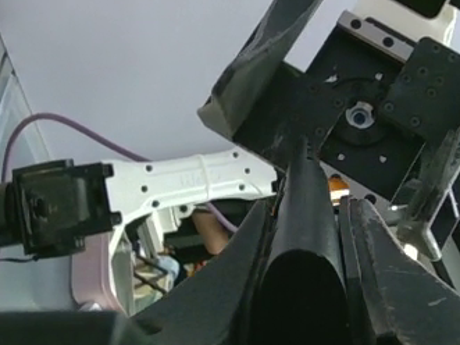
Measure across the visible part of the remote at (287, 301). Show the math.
Actual span ≈ 1.3 cm
Endpoints: (255, 301), (345, 301)
Span in the image = 345 - 255 = 90 px
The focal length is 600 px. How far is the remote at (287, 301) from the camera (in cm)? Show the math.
Distance from the camera = focal length * actual span / span in the image = 600 * 1.3 / 90 = 8.7 cm
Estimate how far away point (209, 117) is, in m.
0.269
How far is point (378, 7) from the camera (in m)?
0.344
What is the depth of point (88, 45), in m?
0.822
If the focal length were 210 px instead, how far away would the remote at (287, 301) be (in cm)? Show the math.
Distance from the camera = focal length * actual span / span in the image = 210 * 1.3 / 90 = 3.0 cm
